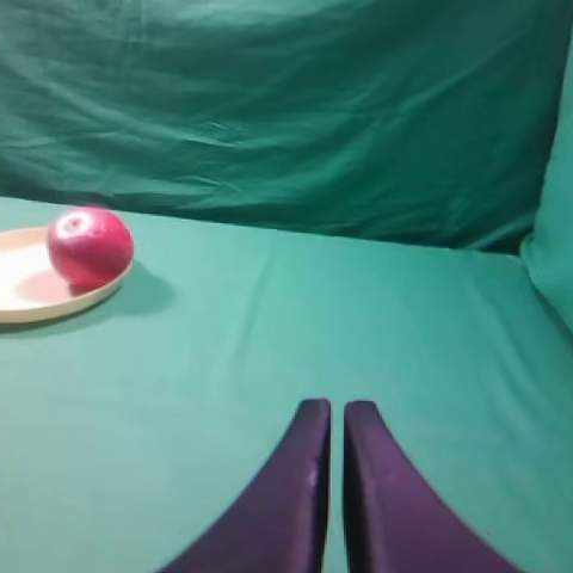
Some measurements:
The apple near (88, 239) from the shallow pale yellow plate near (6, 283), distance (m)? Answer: As the crow flies, the apple near (88, 239) to the shallow pale yellow plate near (6, 283) is 0.111 metres.
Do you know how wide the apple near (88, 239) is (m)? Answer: The breadth of the apple near (88, 239) is about 0.073 metres.
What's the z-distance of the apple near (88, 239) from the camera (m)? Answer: Looking through the camera, the apple near (88, 239) is about 0.559 metres away.
